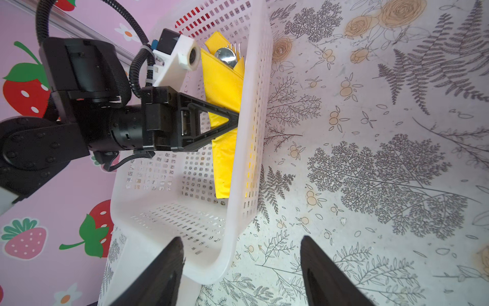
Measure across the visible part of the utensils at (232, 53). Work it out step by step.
Actual size ≈ 2.5 cm
Edge pixels: (223, 47), (239, 58)
Apparent size = √((239 − 223)² + (58 − 47)²) = 19 px
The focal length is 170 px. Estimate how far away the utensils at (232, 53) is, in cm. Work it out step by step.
Distance = focal length × actual size ÷ apparent size = 170 × 2.5 ÷ 19 = 22.4 cm
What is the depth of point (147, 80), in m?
0.22
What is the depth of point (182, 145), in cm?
20.2
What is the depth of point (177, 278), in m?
0.09
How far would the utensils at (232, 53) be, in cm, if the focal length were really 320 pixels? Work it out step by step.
Distance = focal length × actual size ÷ apparent size = 320 × 2.5 ÷ 19 = 42.1 cm
